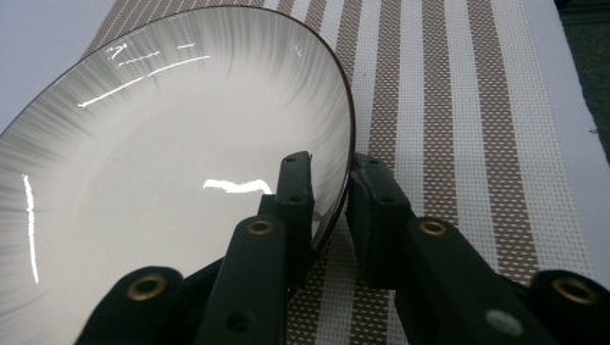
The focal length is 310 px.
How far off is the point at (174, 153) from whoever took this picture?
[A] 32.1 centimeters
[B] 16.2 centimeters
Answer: B
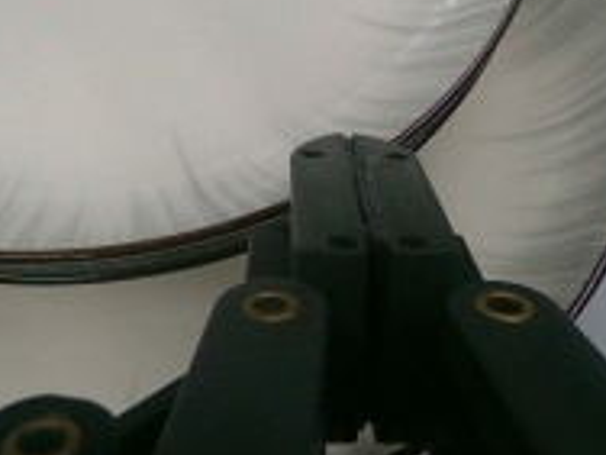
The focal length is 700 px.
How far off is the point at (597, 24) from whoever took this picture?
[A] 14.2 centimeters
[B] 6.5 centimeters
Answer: A
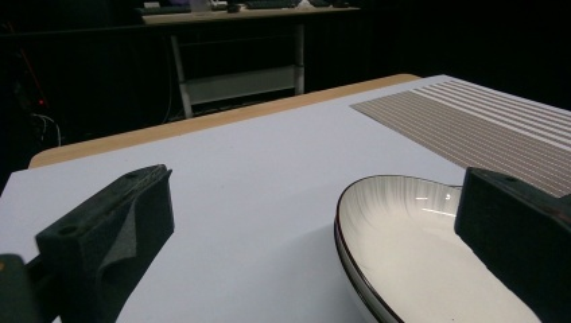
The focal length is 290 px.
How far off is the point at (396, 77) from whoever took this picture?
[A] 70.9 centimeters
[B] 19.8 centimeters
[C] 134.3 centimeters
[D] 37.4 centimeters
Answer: A
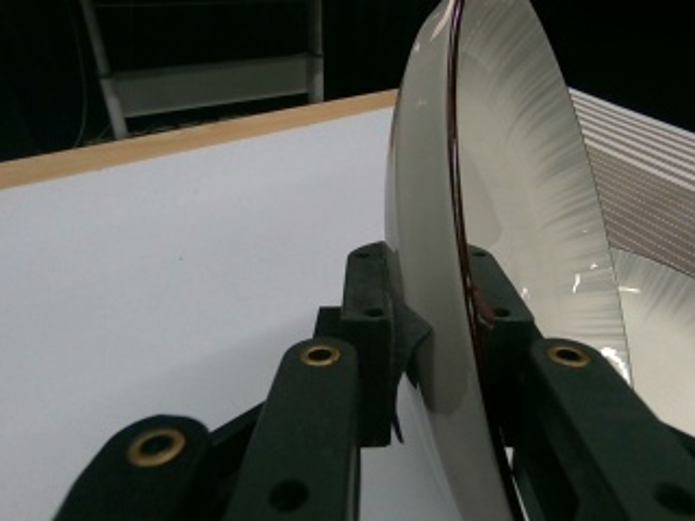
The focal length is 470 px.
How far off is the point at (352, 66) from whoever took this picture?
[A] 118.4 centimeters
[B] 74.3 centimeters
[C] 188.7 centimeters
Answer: C
